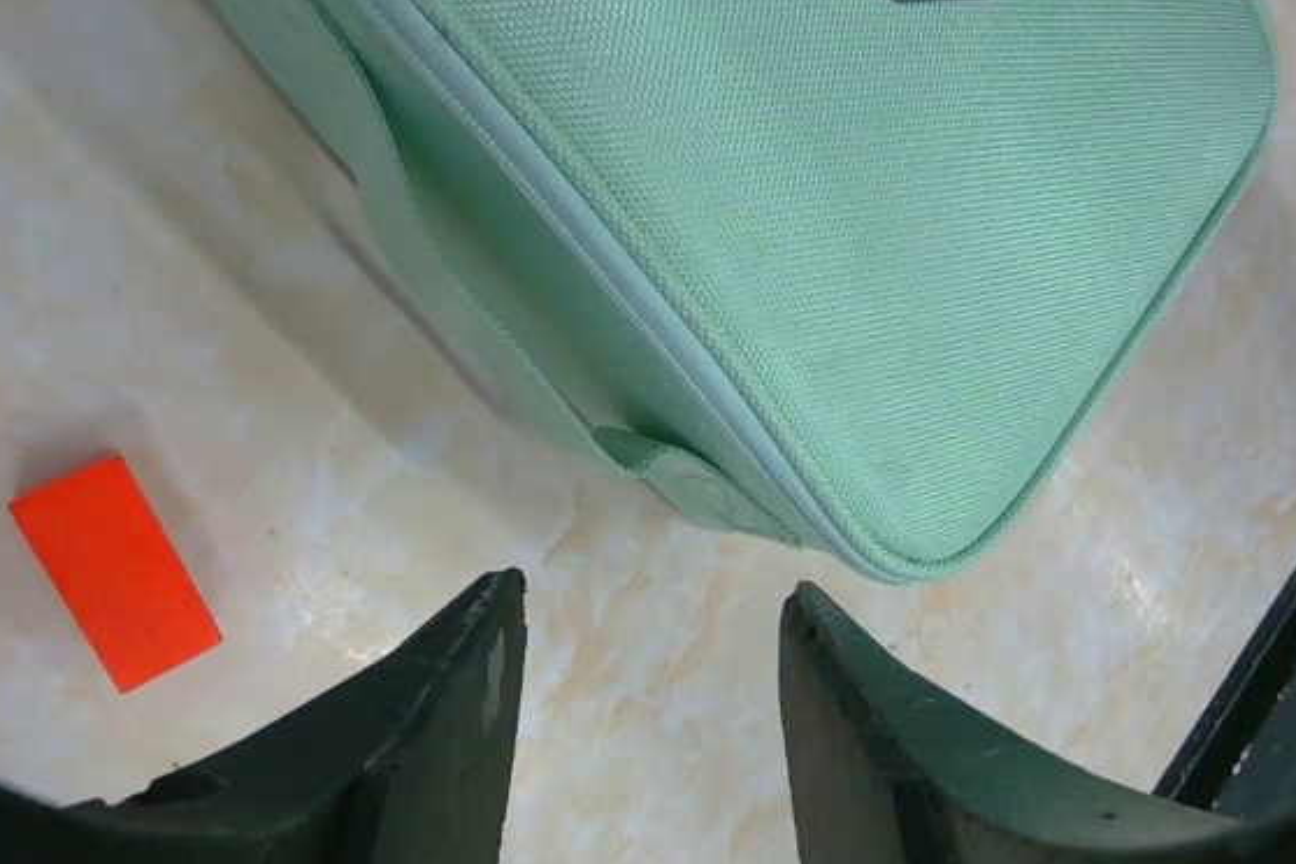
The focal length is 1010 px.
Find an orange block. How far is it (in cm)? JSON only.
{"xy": [89, 526], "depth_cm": 22.2}
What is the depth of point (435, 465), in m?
0.285
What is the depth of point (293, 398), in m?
0.265
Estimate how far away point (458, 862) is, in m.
0.098
